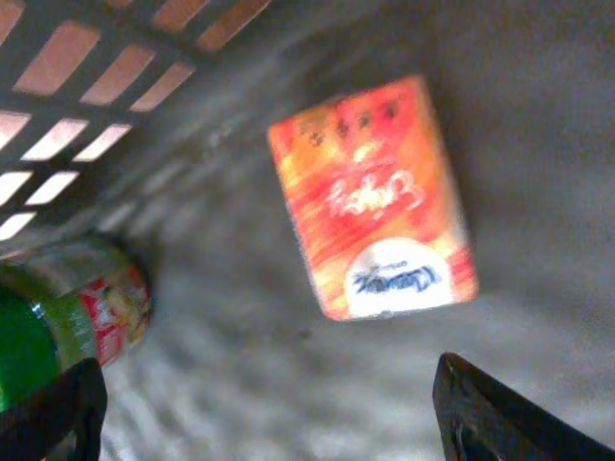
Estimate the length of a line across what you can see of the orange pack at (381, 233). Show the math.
Physical size ~ 7.8 cm
Edges: (343, 98), (404, 311)
Size in pixels = sqrt((404 - 343)**2 + (311 - 98)**2) = 222 px
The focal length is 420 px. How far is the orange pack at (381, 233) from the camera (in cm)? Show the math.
Depth = focal length * physical size / size in pixels = 420 * 7.8 / 222 = 14.8 cm
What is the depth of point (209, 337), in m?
0.21
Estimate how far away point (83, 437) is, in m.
0.09
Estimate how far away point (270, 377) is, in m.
0.21
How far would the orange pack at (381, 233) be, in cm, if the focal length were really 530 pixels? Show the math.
Depth = focal length * physical size / size in pixels = 530 * 7.8 / 222 = 18.6 cm
